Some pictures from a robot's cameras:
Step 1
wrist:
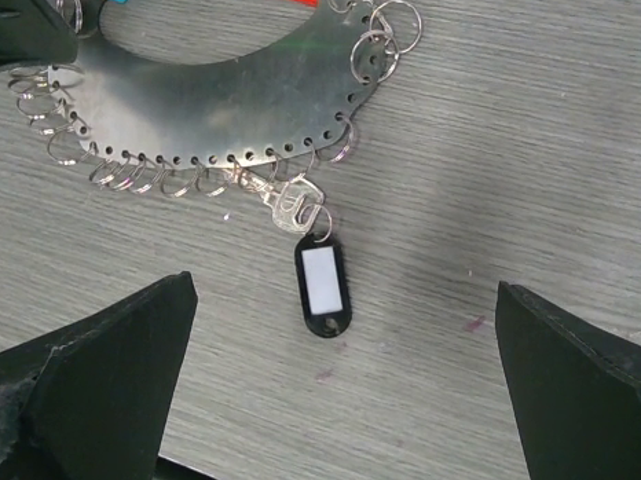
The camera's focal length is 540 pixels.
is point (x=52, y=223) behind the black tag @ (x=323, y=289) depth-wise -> yes
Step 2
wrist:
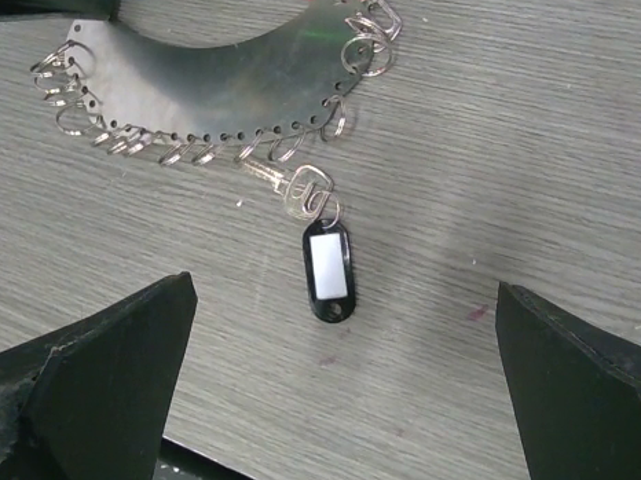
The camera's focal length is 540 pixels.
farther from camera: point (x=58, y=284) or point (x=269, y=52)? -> point (x=58, y=284)
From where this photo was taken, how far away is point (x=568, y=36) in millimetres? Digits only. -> 219
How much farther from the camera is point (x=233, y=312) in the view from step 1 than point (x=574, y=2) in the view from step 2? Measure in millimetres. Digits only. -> 43
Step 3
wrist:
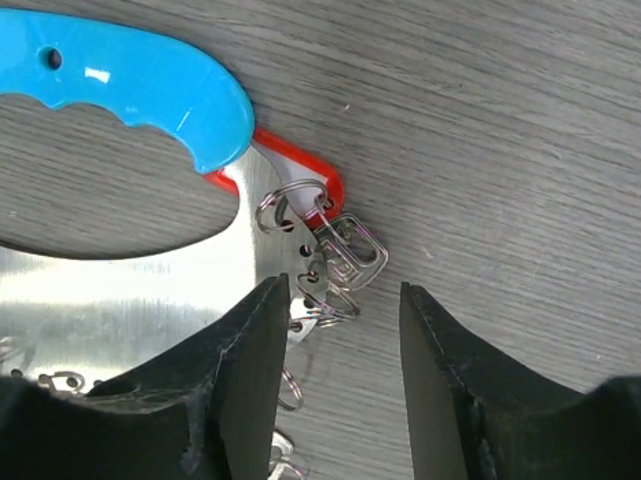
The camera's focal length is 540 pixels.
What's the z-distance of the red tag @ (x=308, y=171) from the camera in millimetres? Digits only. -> 164
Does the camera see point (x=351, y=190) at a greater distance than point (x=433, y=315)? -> yes
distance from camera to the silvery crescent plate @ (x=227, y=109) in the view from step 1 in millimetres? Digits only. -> 255
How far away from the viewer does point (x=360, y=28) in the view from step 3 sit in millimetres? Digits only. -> 154
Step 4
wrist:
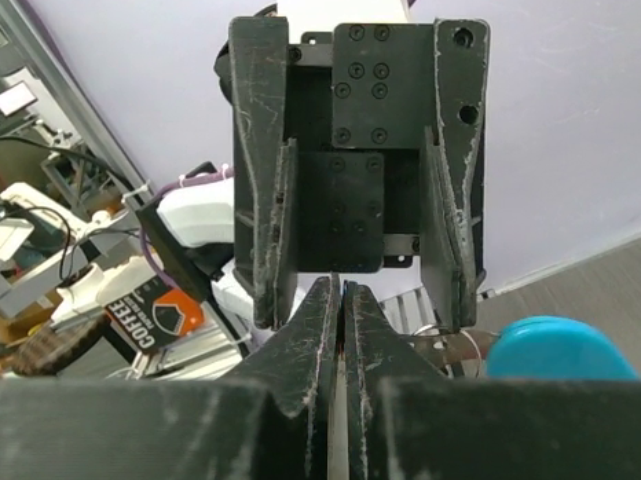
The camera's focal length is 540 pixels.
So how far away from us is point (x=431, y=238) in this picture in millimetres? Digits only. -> 179
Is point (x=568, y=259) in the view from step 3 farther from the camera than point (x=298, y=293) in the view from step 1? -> no
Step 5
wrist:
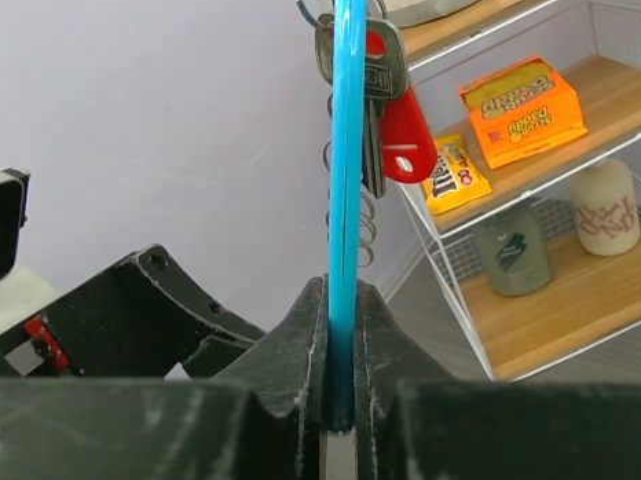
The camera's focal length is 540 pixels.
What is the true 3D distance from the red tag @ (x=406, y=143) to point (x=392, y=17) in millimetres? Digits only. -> 398
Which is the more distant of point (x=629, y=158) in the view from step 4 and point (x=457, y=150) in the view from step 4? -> point (x=629, y=158) in the view from step 4
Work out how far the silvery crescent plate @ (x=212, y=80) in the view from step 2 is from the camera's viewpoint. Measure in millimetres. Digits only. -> 272
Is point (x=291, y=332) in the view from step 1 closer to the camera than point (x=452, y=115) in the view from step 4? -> no
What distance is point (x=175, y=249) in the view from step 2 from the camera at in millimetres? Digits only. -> 280
